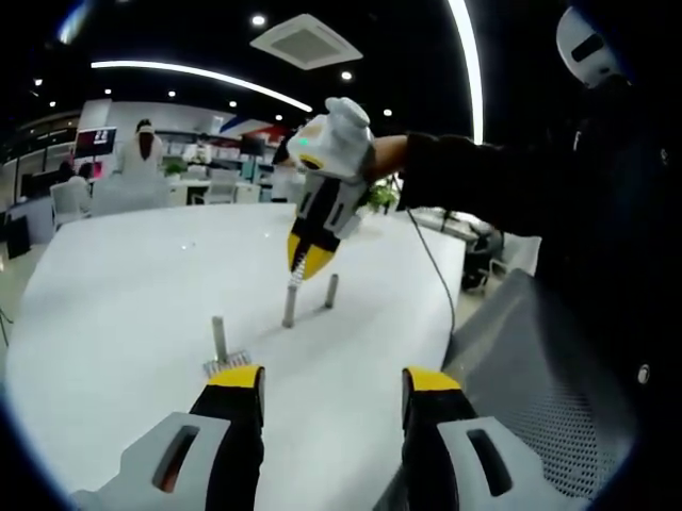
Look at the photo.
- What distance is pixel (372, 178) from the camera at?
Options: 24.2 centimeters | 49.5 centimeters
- 24.2 centimeters
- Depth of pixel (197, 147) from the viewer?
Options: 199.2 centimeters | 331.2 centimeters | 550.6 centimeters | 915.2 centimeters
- 331.2 centimeters
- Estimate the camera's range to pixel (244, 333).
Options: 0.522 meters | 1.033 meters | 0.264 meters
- 0.264 meters
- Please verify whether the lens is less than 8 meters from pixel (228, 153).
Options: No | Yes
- Yes
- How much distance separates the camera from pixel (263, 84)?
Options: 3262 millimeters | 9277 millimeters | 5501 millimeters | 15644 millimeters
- 3262 millimeters
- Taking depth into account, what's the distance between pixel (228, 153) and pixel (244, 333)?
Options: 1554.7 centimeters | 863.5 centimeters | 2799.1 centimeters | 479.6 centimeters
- 479.6 centimeters
